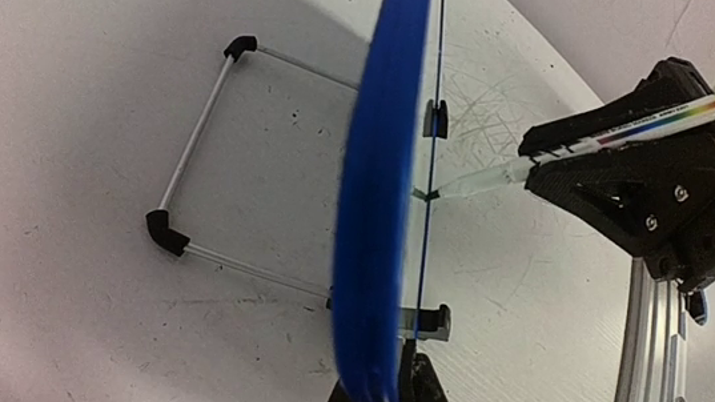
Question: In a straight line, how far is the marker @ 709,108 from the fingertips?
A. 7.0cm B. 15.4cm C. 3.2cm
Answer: B.

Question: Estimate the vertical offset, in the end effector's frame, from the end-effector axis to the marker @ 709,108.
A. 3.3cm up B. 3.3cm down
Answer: A.

